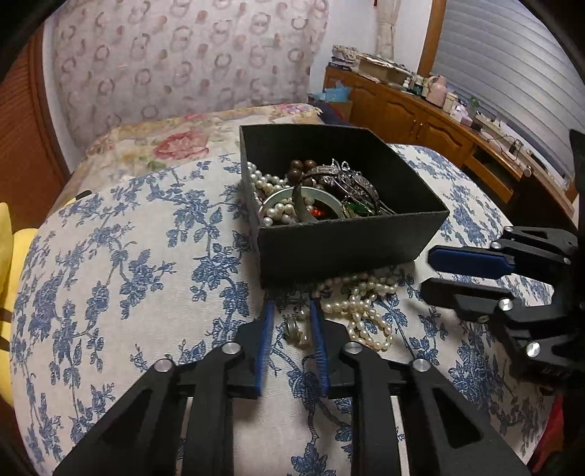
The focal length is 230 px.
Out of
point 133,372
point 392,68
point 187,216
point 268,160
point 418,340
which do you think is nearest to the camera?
point 133,372

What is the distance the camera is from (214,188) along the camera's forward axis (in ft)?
0.658

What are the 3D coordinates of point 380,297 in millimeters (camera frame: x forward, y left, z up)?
(147, -62, -34)

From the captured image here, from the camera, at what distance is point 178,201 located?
0.606ft

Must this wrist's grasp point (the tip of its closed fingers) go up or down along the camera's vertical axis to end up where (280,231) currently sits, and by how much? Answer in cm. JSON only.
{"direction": "up", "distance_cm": 4.3}

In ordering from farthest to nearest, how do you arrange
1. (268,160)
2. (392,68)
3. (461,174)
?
(392,68)
(461,174)
(268,160)

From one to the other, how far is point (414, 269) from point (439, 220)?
51mm

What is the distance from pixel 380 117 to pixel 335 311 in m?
1.710

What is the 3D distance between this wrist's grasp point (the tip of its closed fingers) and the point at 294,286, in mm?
18

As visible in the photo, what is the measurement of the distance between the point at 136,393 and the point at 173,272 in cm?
10.4

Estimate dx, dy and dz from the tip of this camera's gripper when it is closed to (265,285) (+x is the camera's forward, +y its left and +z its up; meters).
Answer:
(0.007, 0.017, 0.012)

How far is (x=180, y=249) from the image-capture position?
0.506 ft

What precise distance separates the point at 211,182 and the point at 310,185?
0.098 m

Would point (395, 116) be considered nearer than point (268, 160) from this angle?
No

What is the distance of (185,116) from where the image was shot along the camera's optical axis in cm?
99.6

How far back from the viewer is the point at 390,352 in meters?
0.122

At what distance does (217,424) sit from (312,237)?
8.9 centimetres

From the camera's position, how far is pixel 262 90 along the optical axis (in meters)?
1.609

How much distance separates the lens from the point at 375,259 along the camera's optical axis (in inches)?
5.73

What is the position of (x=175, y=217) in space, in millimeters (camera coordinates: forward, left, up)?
(174, 101, 27)

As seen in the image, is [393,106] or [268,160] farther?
[393,106]

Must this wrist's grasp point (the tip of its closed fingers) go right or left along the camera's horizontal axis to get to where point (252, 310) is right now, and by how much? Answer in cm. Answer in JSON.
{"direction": "left", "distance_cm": 2.4}

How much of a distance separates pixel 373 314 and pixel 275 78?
2096 millimetres

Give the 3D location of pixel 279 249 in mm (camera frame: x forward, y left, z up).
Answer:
(110, 6, 0)

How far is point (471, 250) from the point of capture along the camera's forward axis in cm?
10.4

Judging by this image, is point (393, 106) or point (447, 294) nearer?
point (447, 294)

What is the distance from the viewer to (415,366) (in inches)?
2.52
